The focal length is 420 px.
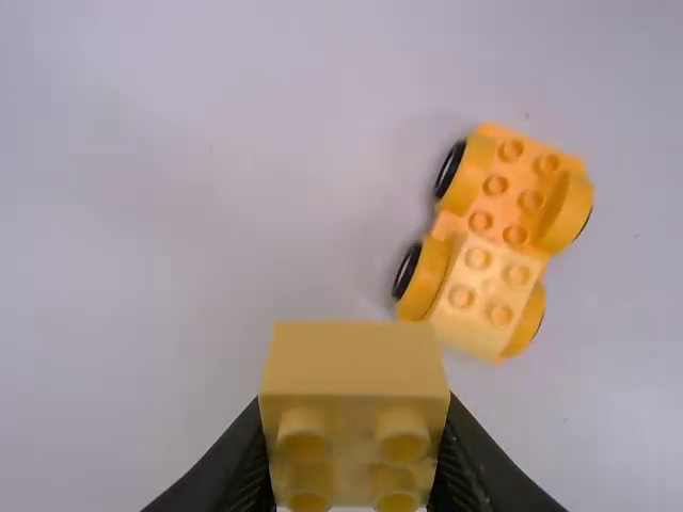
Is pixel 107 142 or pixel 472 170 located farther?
pixel 107 142

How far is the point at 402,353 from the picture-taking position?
0.084 meters

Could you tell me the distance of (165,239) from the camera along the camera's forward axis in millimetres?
202

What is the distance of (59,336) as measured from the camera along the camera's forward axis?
0.207m

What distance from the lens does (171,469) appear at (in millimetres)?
210

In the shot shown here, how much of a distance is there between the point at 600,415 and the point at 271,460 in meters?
0.188

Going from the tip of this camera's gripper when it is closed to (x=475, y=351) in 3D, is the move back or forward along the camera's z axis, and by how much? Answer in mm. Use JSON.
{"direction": "forward", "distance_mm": 77}

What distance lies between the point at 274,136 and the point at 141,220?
7.7 centimetres

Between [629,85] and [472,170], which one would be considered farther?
[629,85]

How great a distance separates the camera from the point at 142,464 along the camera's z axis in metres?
0.211

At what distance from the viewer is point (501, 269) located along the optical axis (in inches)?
6.35

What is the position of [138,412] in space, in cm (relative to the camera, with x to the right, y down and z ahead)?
(-10.7, 7.7, 20.9)

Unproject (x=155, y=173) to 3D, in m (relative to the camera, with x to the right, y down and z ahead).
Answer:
(-0.094, -0.042, 0.200)

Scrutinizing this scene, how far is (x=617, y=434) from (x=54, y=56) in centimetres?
32.8

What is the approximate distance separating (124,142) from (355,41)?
12.0 cm

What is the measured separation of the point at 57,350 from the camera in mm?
208

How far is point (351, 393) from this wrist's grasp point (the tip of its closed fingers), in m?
0.023

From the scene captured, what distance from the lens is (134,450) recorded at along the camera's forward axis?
0.690 ft

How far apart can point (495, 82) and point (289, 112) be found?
0.317 feet

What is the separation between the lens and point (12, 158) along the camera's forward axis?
0.201 metres

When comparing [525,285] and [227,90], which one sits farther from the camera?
[227,90]

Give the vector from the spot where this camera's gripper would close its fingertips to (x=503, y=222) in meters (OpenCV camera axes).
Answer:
(0.064, -0.050, 0.081)

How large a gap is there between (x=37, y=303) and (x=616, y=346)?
0.935ft

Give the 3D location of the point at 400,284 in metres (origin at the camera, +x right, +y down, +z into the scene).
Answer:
(0.022, 0.010, 0.180)

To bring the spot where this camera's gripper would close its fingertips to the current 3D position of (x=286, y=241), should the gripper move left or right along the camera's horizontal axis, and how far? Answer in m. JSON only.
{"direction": "left", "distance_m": 0.031}
